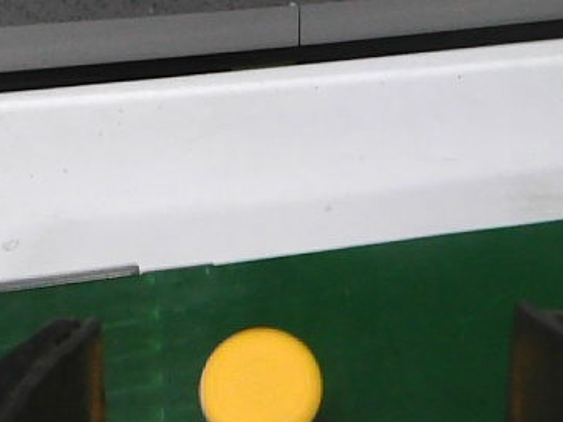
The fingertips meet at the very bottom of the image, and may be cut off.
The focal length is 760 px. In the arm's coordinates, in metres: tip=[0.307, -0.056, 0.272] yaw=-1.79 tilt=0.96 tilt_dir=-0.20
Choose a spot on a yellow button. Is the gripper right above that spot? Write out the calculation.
Yellow button: pixel (260, 381)
Where the gripper would land: below the picture
Error right in the picture ≈ -0.011 m
Error up in the picture ≈ 0.047 m
Picture right, in the arm's axes = (cos(yaw), sin(yaw)) = (cos(-1.79), sin(-1.79)) = (-0.217, -0.976)
Picture up, in the arm's axes = (-sin(yaw), cos(yaw)) = (0.976, -0.217)
Move = error right * picture right + error up * picture up = -0.011 * (-0.217, -0.976) + 0.047 * (0.976, -0.217) = (0.048, 0.001) m
New position = tip + move = (0.307, -0.056) + (0.048, 0.001) = (0.355, -0.055) m
Distance to move = sqrt(0.048^2 + 0.001^2) = 0.048 m
Lined up (within 0.02 m)? 0.048 >= 0.02, so no
